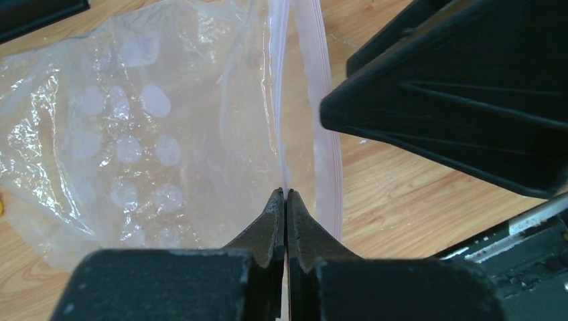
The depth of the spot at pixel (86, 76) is 0.31 meters.
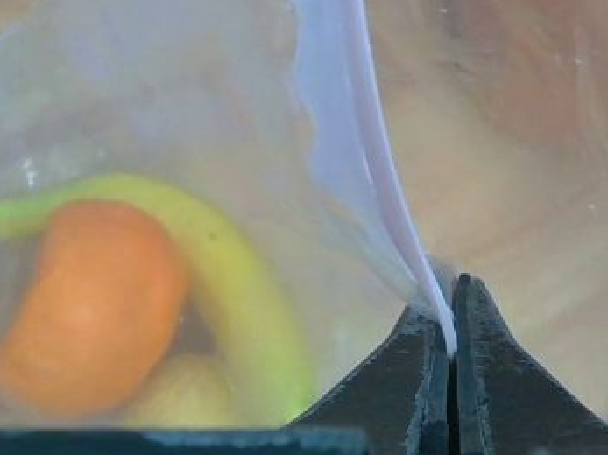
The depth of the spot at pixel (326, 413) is 0.09 meters.
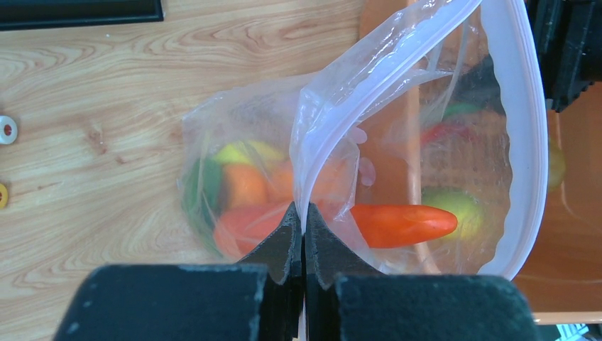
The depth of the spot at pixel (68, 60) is 0.32 meters.
